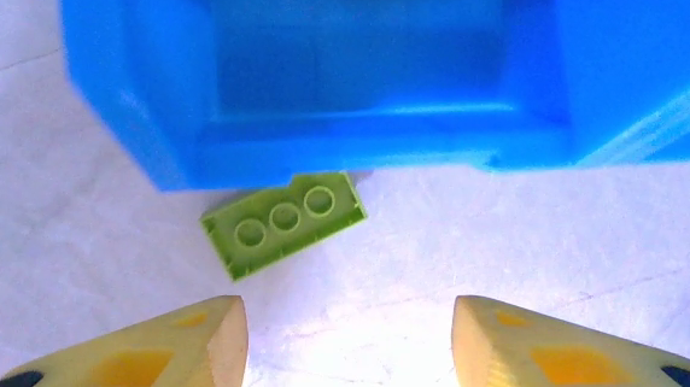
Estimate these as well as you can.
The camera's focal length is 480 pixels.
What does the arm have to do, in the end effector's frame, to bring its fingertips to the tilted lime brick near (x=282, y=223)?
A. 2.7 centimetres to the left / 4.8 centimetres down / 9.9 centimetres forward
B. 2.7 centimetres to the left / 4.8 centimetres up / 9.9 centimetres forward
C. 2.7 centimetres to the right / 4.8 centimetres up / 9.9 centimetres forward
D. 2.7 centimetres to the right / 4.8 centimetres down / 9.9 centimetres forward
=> A
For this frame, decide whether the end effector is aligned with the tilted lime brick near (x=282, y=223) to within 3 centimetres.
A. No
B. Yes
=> A
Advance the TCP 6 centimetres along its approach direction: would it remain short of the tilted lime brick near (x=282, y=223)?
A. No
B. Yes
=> B
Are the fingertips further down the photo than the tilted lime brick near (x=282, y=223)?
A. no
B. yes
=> B
